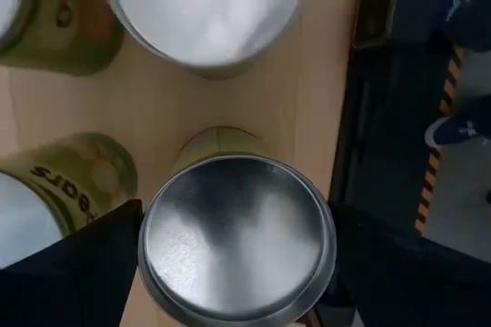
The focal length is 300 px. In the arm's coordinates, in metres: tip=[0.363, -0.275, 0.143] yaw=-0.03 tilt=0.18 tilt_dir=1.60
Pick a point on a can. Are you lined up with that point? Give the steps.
Can: pixel (4, 205)
Going straight down, the gripper lands at: (240, 217)
Gap right in the image ≈ -0.095 m
Gap up in the image ≈ 0.002 m
Image right, in the arm's axes = (cos(yaw), sin(yaw)) = (cos(-0.03), sin(-0.03)) = (1.000, -0.030)
Image up, in the arm's axes = (-sin(yaw), cos(yaw)) = (0.030, 1.000)
Move = gap right × image right + gap up × image up = -0.095 × (1.000, -0.030) + 0.002 × (0.030, 1.000) = (-0.095, 0.005) m
Goal = tip + move = (0.363, -0.275) + (-0.095, 0.005) = (0.268, -0.270) m
Length of the move = √((-0.095)² + 0.005²) = 0.095 m
Lined up (within 0.02 m)? 0.095 ≥ 0.02, so no
